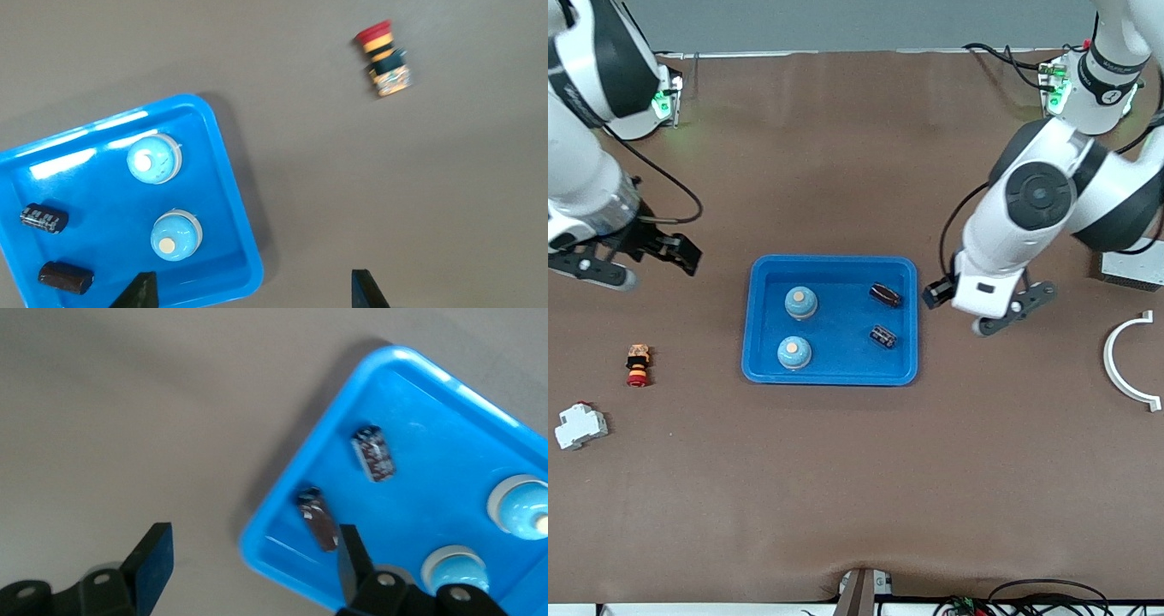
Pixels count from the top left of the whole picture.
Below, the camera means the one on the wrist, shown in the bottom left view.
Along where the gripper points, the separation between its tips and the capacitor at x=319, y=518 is 19.2 cm.
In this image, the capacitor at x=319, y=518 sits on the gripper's right.
